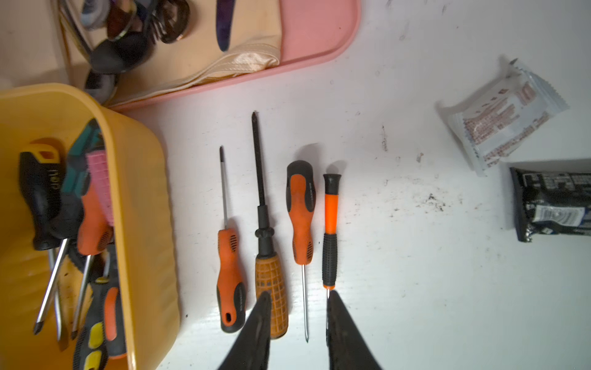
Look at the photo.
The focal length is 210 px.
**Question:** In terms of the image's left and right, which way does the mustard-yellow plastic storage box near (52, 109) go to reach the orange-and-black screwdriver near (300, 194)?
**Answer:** right

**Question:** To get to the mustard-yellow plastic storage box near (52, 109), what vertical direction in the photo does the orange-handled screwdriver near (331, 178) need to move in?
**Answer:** up

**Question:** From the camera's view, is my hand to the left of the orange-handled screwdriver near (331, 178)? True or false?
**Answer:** True.

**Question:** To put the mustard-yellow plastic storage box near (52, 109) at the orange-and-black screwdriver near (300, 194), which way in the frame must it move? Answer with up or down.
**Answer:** down

